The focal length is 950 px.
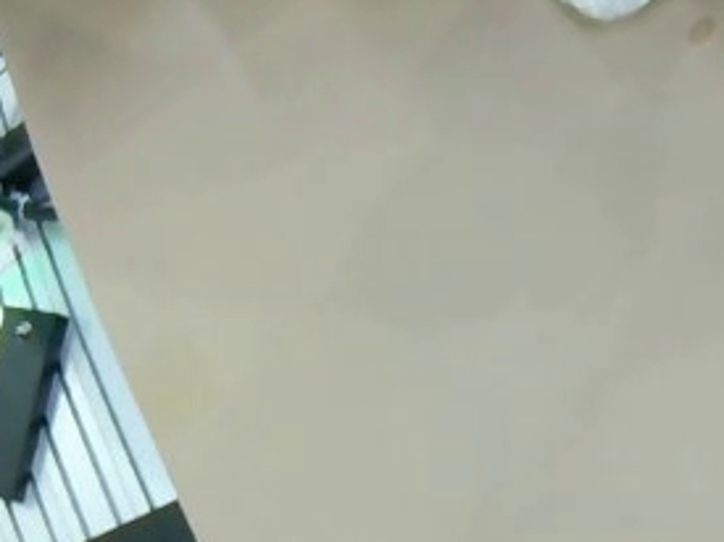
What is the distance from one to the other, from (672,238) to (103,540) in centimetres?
44.7

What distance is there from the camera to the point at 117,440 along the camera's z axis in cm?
69.0

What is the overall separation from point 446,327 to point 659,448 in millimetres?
118

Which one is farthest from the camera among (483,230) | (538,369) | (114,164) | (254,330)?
(114,164)

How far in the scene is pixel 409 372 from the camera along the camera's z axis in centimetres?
45.8

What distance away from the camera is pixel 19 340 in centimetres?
73.3

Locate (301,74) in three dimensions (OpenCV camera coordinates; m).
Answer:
(-0.036, -0.112, 0.542)

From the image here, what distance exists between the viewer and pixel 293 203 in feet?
1.687

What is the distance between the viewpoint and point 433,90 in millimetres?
505

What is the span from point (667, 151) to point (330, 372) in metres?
0.198

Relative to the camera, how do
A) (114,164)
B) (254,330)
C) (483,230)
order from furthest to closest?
(114,164)
(254,330)
(483,230)

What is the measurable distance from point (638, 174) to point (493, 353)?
11.1cm

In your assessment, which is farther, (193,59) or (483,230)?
(193,59)

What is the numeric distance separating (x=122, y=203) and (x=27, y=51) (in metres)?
0.172

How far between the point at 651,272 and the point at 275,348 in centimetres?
19.3

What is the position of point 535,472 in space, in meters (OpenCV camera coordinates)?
(0.078, 0.090, 0.419)

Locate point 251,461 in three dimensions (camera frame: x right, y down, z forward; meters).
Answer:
(-0.057, 0.095, 0.475)

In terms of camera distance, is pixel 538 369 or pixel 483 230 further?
pixel 483 230

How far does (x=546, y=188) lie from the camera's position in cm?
46.2

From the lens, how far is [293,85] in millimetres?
540

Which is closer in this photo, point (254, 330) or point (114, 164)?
point (254, 330)

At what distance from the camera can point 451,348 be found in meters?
0.454

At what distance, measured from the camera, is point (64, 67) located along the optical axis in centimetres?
62.4
